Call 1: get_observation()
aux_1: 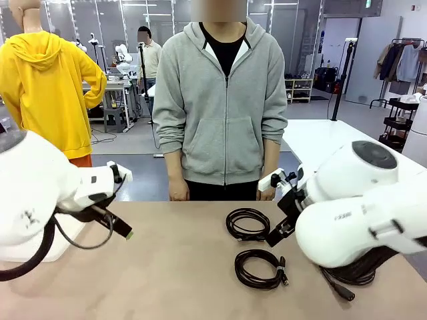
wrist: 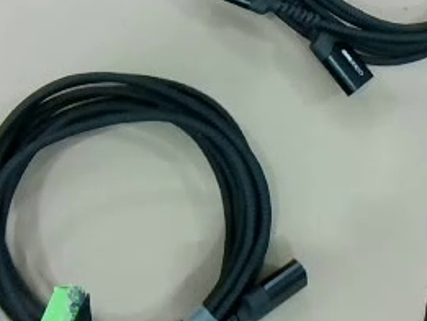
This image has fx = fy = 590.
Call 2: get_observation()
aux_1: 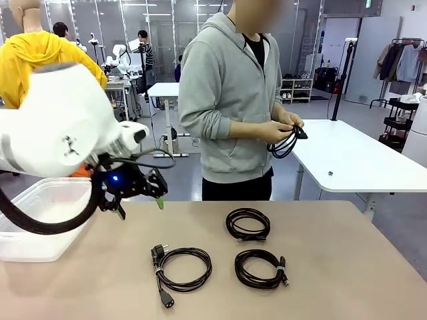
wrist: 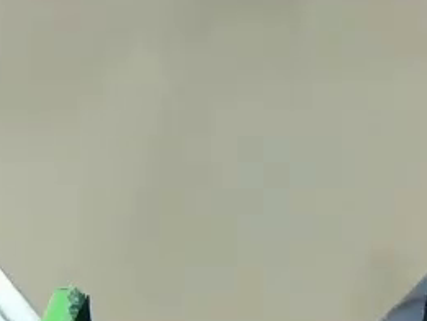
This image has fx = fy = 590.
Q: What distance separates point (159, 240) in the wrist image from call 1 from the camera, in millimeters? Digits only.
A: 265
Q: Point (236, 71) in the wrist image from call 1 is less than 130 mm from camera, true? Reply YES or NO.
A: NO
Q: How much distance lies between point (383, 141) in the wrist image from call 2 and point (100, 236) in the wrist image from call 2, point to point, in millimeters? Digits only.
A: 211
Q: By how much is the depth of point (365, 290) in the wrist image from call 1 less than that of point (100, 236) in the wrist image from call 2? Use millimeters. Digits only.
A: 132
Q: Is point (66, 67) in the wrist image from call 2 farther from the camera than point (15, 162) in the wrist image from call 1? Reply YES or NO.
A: YES
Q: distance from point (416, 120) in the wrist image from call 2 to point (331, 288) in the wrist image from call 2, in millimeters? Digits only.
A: 137
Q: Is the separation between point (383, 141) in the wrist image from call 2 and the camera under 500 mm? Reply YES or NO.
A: YES
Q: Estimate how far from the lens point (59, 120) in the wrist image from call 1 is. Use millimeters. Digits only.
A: 253
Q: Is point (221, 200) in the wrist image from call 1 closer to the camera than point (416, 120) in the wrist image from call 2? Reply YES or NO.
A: YES
